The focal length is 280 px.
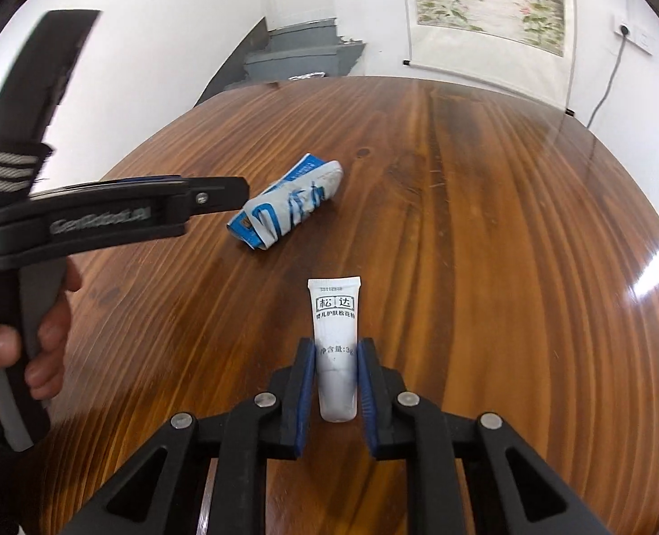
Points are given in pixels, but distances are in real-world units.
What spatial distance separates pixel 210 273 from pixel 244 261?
2.6cm

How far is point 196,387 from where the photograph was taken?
5.09 inches

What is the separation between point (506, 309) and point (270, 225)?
156 millimetres

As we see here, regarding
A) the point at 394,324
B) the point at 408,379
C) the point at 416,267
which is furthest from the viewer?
the point at 416,267

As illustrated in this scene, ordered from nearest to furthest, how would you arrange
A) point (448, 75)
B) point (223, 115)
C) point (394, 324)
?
point (394, 324)
point (223, 115)
point (448, 75)

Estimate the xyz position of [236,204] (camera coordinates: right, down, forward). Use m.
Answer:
(-0.050, -0.034, 0.141)

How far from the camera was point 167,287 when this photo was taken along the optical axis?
0.18 m

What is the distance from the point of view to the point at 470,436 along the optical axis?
62mm

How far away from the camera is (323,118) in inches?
13.77

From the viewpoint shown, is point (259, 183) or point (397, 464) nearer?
point (397, 464)

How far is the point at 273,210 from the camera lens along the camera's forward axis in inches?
6.99

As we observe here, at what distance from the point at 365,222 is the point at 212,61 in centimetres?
188.2

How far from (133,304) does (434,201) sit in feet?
0.81

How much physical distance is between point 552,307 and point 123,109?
1786 mm

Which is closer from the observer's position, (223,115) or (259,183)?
(259,183)

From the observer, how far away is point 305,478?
9.6 cm

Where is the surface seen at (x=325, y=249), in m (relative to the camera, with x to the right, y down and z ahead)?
(-0.003, -0.011, 0.182)

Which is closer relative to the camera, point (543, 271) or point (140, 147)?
point (543, 271)

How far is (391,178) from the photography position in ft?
0.75

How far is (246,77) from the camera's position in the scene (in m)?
1.60

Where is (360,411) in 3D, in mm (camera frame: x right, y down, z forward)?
(14, 66, 114)

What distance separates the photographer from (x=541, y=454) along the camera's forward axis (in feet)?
0.26
